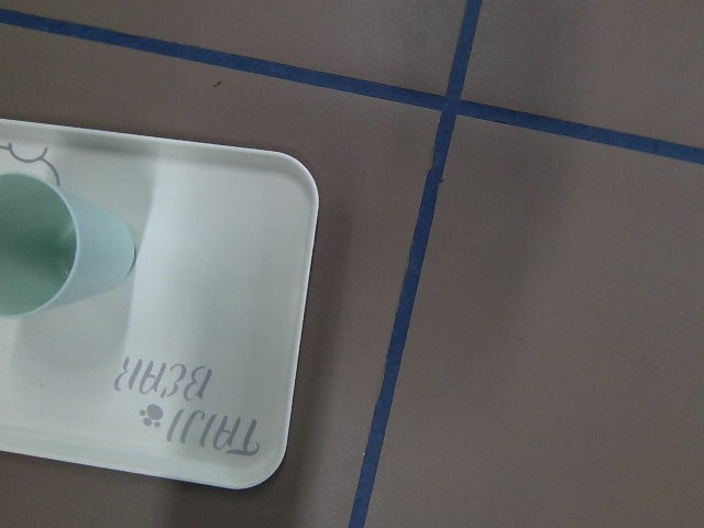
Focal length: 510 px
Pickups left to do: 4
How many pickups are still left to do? There are 4 pickups left to do.
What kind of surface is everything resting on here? It is a plain brownish-grey surface marked with crossing strips of blue tape.
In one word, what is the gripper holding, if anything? Nothing
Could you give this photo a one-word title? Tableware
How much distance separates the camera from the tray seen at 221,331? around 34.5 centimeters
